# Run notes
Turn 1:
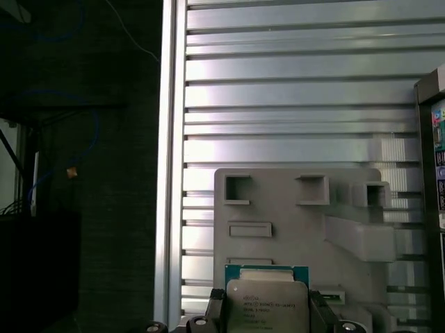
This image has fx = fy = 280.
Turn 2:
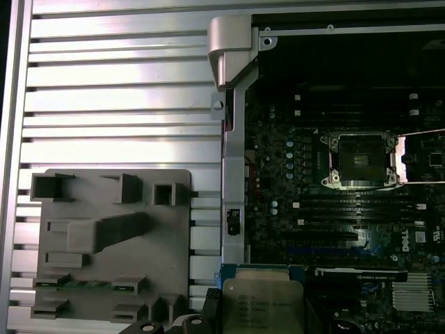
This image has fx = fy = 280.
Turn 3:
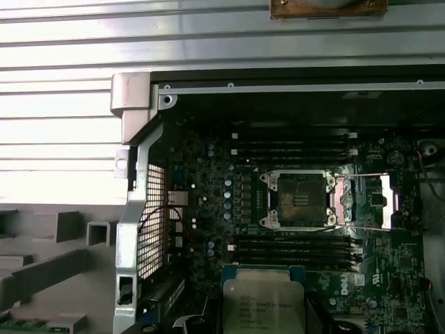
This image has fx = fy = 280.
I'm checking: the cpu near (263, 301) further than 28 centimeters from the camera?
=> no
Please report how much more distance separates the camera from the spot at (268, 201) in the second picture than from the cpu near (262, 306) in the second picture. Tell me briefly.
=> Close to 21.2 centimeters.
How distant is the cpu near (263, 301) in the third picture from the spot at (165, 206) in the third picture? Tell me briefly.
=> That's roughly 19.2 centimeters.
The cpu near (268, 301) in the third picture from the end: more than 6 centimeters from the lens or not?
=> yes
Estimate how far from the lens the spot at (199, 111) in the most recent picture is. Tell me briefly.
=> About 26.9 centimeters.
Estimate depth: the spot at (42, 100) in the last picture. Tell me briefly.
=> 40.2 centimeters.
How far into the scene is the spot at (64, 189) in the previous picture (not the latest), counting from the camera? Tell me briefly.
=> Estimated at 39.3 centimeters.
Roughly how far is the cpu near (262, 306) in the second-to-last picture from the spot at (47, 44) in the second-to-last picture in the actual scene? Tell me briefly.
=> Best guess: 48.6 centimeters.
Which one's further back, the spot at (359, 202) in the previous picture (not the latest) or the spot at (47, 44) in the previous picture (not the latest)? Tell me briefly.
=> The spot at (47, 44) in the previous picture (not the latest) is deeper.
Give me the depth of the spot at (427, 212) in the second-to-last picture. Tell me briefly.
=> I'd estimate 33.2 centimeters.
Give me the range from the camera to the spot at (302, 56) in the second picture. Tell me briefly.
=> Around 25.3 centimeters.
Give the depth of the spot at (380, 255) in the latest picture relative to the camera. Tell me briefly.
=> 32.2 centimeters from the camera.
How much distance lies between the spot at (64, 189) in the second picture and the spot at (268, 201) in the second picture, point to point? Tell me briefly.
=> It's about 28.9 centimeters.
